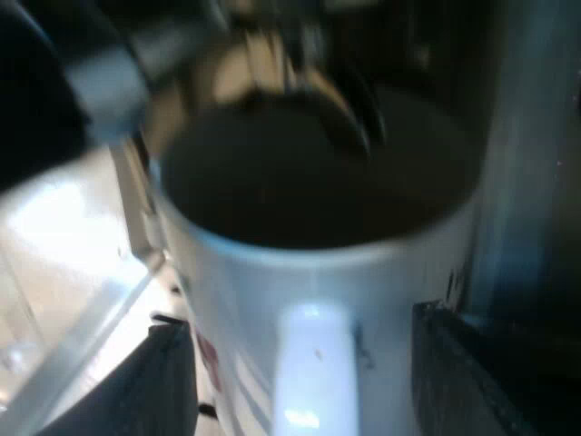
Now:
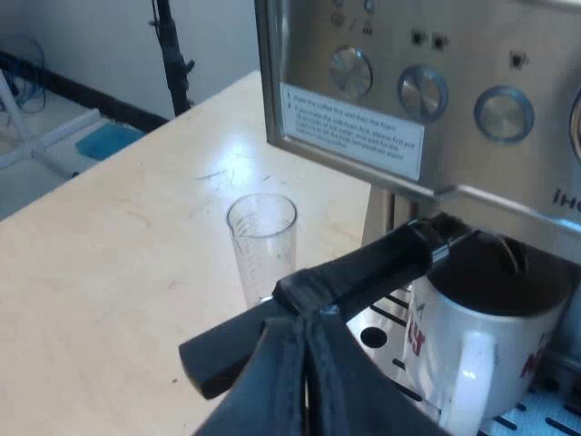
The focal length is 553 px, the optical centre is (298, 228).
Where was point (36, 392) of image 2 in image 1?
out of view
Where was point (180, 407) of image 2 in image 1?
out of view
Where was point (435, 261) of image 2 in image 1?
[111, 107]
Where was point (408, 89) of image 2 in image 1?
out of view
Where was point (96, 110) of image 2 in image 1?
out of view
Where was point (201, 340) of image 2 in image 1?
out of view
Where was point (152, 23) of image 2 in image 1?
out of view
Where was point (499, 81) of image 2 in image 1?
out of view
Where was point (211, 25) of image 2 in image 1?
out of view
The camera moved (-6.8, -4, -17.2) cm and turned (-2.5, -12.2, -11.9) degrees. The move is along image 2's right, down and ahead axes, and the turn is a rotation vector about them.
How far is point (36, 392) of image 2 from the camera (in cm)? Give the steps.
In image 1: out of view, so can't triangulate
Depth ≈ 43.0 cm
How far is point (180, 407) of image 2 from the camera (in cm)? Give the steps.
In image 1: out of view, so can't triangulate
Depth ≈ 41.5 cm
